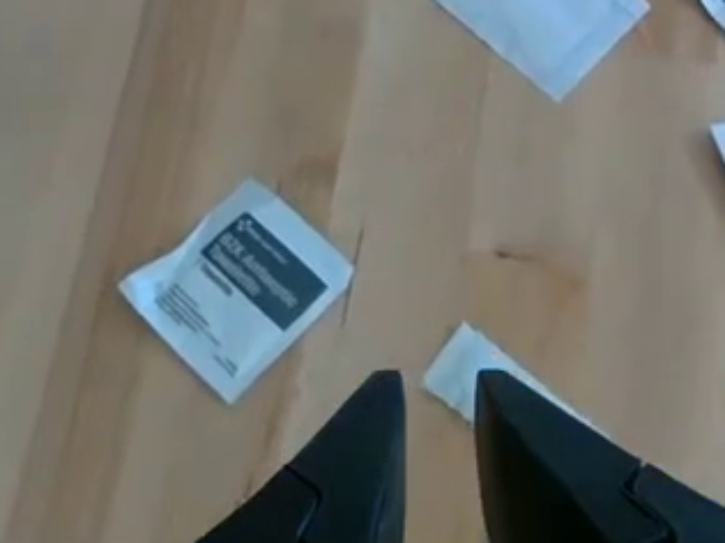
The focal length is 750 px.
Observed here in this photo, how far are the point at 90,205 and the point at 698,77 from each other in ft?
0.724

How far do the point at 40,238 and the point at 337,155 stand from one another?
97mm

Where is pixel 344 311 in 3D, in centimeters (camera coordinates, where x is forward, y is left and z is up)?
(23.5, 0.5, -1.3)

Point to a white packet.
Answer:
(463, 366)

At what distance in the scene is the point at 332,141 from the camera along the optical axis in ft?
0.832

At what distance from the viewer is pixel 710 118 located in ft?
0.891

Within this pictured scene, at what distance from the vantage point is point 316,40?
266mm

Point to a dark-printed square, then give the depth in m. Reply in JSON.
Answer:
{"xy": [238, 281], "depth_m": 0.233}

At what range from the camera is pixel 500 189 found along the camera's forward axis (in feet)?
0.833

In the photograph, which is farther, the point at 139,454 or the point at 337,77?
the point at 337,77

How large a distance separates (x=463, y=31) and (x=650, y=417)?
149 mm

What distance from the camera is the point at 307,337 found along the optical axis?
9.11 inches

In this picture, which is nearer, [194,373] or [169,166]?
[194,373]

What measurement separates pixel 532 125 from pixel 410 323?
0.086m

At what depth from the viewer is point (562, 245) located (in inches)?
9.82

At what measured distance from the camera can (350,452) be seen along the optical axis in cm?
7.8

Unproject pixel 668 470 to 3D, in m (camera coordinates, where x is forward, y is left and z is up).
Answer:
(0.229, -0.095, -0.062)

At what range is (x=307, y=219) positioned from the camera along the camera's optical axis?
24.4 centimetres

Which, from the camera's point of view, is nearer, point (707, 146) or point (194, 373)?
point (194, 373)
